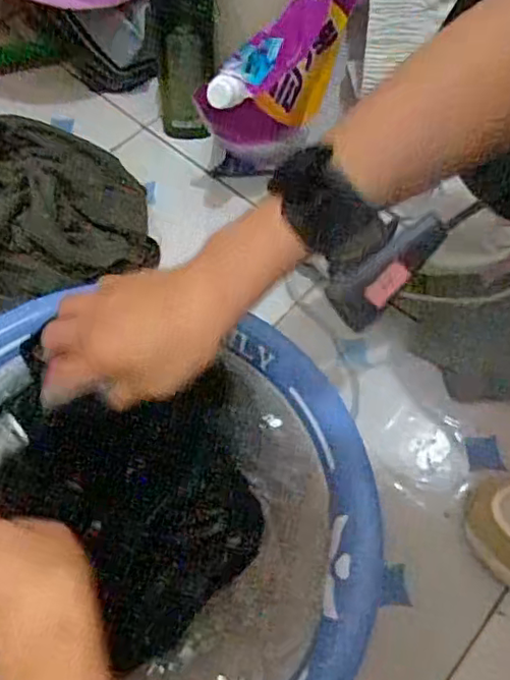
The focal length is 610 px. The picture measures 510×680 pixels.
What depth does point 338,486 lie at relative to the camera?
463 mm

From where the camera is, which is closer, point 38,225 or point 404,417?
point 38,225

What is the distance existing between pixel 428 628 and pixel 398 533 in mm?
83

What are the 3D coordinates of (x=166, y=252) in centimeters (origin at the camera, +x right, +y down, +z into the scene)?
(-9.7, -9.5, 65.7)

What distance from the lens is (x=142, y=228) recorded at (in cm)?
65.6

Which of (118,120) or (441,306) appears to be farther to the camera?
(118,120)

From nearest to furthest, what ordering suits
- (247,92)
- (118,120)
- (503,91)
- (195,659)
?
1. (503,91)
2. (195,659)
3. (247,92)
4. (118,120)

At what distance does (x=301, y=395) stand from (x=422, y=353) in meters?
0.18

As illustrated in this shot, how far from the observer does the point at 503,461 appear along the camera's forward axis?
0.59 m

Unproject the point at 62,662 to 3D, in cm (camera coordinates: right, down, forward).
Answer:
(-7.2, 12.0, 23.1)

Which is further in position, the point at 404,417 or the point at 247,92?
the point at 404,417

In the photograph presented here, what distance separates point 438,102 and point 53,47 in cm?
58.1

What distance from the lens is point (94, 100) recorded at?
30.51 inches

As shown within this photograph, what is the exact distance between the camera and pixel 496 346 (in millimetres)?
591

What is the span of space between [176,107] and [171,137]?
4.0 centimetres

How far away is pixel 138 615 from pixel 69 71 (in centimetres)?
65.0

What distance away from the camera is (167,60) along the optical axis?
0.68 meters

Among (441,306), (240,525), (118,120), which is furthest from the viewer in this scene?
(118,120)

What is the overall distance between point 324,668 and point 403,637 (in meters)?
0.21

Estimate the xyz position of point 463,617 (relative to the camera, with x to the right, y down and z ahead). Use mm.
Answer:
(189, 252, 586)

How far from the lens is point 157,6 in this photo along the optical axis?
0.63 m

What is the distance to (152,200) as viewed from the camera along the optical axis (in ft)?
2.28

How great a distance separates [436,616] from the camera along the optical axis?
0.59 metres
